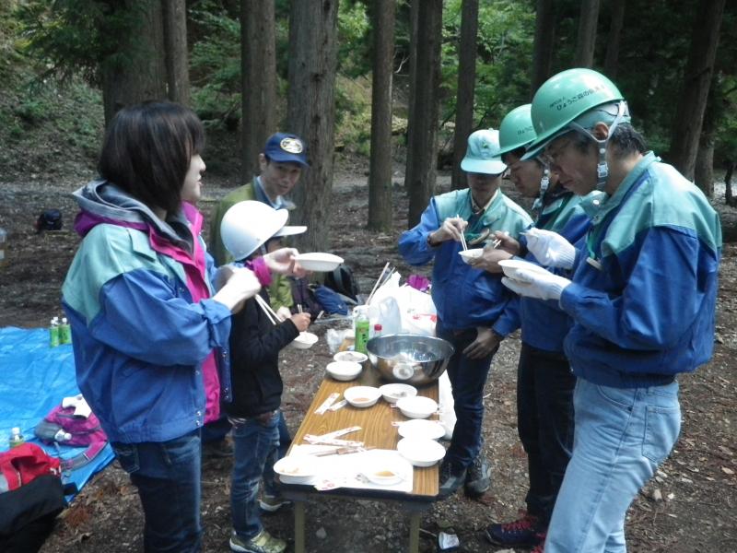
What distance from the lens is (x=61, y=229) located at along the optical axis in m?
9.66

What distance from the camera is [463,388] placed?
123 inches

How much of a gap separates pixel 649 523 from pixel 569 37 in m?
10.9

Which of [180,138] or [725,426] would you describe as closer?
[180,138]

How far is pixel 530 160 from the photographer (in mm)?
2582

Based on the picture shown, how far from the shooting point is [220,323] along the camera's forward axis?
182cm

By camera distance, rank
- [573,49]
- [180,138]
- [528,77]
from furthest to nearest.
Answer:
[528,77] > [573,49] > [180,138]

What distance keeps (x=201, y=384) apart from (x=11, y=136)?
17563 mm

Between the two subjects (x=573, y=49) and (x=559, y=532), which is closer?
(x=559, y=532)

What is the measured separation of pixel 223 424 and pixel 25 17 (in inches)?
243

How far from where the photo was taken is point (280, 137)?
11.7 ft

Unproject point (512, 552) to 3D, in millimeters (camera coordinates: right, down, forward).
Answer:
(731, 1399, 2814)

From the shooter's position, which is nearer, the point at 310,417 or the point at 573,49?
the point at 310,417

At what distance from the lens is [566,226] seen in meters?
2.50

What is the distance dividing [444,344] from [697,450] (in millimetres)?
2145

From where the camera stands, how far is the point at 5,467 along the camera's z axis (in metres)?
2.71

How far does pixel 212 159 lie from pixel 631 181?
62.0ft

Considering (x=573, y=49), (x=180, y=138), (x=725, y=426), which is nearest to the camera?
(x=180, y=138)

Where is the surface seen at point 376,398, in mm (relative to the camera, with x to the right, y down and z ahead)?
(39, 602, 2738)

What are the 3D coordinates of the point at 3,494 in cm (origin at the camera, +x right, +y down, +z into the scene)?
(-169, 101, 257)

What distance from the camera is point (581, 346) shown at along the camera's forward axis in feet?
6.14

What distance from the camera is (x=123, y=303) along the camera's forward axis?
161 cm

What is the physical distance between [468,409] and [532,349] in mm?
673
